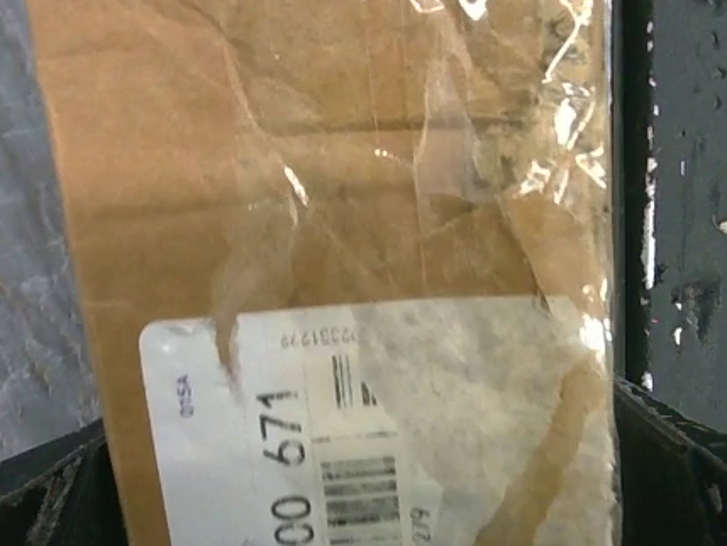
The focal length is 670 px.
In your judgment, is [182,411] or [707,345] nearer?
[182,411]

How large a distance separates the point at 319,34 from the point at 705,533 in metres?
0.08

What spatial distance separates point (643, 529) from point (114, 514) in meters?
0.08

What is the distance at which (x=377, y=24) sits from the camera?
8.3cm

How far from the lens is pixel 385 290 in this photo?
85mm

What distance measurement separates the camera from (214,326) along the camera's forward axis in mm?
86

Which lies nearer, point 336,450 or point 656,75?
point 336,450

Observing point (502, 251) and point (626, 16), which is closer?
point (502, 251)

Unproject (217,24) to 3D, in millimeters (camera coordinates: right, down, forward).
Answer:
(-18, -30, 83)

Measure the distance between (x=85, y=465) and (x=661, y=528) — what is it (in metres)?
0.09

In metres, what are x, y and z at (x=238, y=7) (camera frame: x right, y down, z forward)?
(-0.015, -0.032, 0.083)

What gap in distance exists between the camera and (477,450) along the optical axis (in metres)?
0.09

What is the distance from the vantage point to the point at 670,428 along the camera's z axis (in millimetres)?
97

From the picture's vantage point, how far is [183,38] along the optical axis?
0.08 m

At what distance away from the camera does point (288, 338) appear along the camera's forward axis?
86 mm

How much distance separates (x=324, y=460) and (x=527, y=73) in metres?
0.06

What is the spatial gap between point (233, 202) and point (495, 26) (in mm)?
39

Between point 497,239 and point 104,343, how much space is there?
0.05 metres

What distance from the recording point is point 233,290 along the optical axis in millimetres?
86

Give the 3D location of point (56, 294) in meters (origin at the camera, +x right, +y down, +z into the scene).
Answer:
(-0.073, 0.005, 0.162)

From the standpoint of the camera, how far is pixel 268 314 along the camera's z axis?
8.6 centimetres
